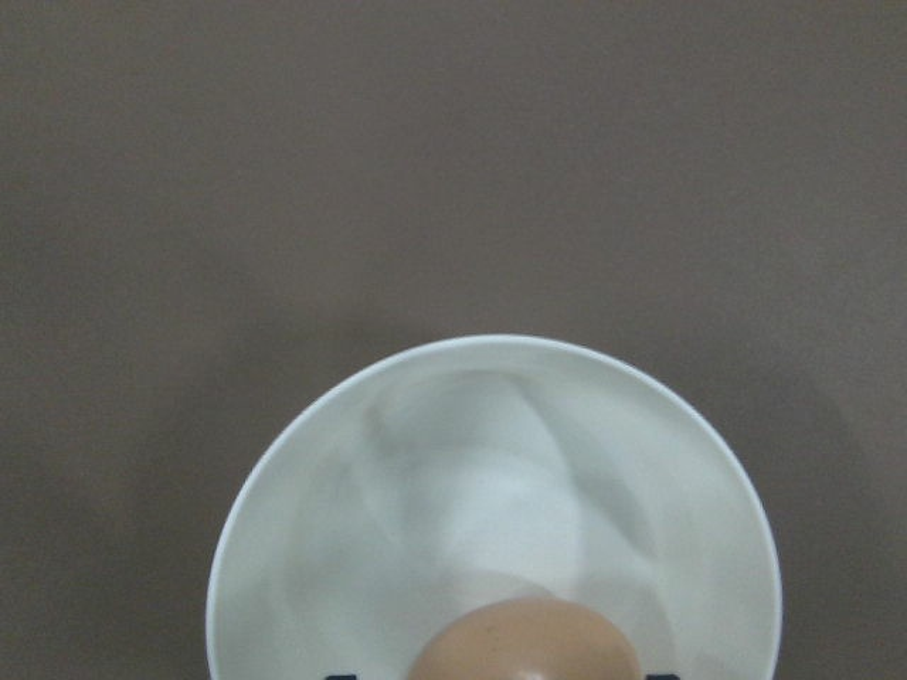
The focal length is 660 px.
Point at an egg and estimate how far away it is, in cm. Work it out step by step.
Position in the image: (533, 638)
Endpoints: (434, 638), (625, 638)
Span in pixels = 625 - 434 = 191 px
Physical span ≈ 4.6 cm
Depth = focal length × physical span / span in pixels = 660 × 4.6 / 191 = 15.9 cm
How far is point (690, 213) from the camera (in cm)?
17.9
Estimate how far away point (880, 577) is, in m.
0.190
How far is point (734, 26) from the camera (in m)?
0.177
